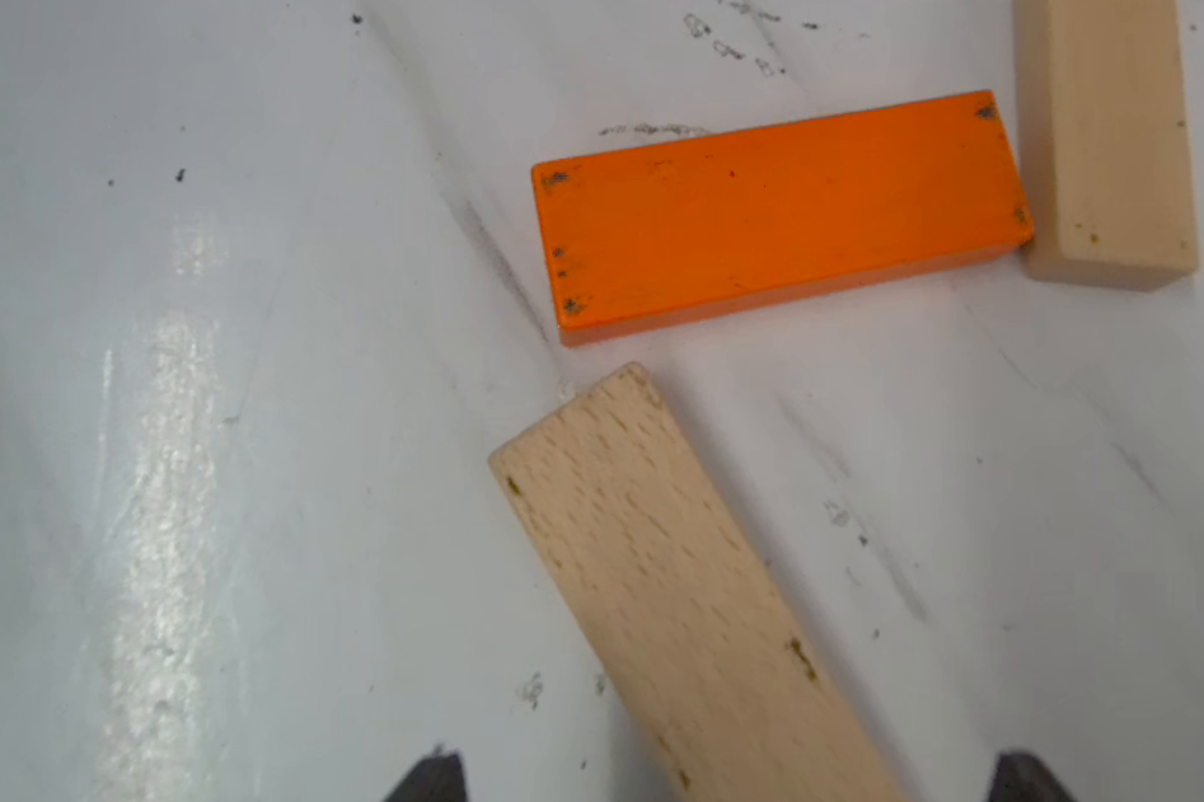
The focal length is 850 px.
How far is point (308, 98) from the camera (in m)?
0.158
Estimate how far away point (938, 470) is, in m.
0.159
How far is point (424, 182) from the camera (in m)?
0.157
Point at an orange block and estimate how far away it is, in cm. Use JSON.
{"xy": [693, 228], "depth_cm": 14.9}
